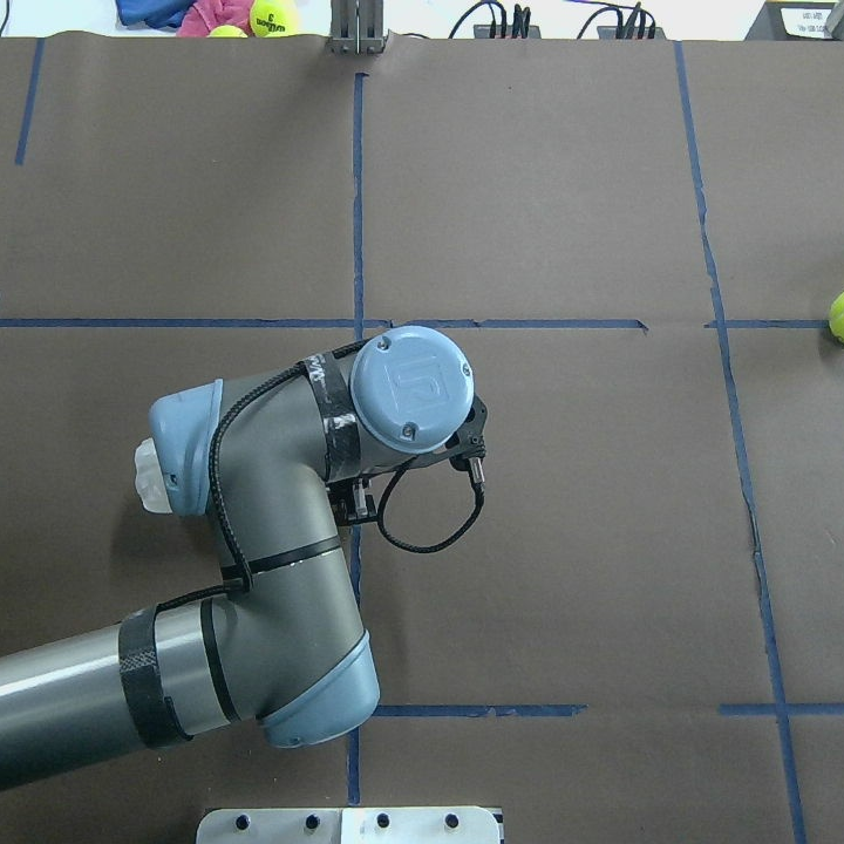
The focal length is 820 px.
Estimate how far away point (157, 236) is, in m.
0.934
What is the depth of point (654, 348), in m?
0.892
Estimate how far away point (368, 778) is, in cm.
73.5
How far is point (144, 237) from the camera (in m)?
0.934
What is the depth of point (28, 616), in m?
0.785
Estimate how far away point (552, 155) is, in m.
0.981
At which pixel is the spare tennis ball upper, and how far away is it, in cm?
(267, 18), 112.3 cm
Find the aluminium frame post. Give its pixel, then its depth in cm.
(355, 26), 99.0 cm
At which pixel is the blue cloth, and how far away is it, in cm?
(165, 14), 117.5 cm
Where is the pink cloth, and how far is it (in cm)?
(204, 15), 115.9 cm
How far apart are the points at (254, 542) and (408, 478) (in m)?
0.375
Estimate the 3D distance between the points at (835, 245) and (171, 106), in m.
0.798
